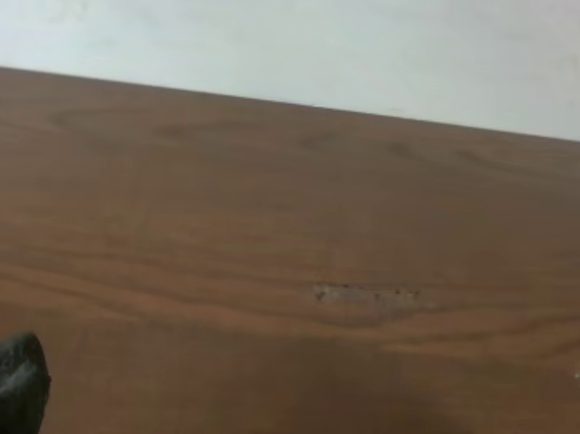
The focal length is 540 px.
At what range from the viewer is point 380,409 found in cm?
28.4

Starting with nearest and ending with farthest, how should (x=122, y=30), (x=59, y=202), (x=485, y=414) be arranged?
(x=485, y=414), (x=59, y=202), (x=122, y=30)

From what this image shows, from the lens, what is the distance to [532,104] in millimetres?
559

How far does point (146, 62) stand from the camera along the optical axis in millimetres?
569

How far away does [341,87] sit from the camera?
1.861ft

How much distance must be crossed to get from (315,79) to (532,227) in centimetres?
26.4

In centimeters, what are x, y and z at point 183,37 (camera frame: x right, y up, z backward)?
(-10.9, 18.5, -55.2)

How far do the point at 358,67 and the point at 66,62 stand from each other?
31.1 centimetres

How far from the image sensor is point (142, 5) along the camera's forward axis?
21.16 inches

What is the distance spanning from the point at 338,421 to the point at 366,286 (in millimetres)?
104

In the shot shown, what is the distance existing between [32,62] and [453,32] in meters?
0.442

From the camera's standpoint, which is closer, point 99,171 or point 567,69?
point 99,171

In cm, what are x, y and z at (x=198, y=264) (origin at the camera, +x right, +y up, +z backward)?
(-6.0, -3.1, -36.1)

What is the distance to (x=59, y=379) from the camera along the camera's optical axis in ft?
0.922

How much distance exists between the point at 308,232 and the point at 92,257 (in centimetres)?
14.9

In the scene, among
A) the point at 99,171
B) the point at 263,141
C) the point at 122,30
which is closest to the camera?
the point at 99,171

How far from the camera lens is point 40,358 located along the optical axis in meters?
0.096

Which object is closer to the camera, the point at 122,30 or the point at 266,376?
the point at 266,376

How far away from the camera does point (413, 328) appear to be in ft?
1.090

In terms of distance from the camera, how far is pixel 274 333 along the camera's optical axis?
32.0 centimetres

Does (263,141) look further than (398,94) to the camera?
No

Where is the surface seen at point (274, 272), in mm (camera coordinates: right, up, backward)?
(-10, -37, -362)

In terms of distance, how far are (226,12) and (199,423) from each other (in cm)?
40.5
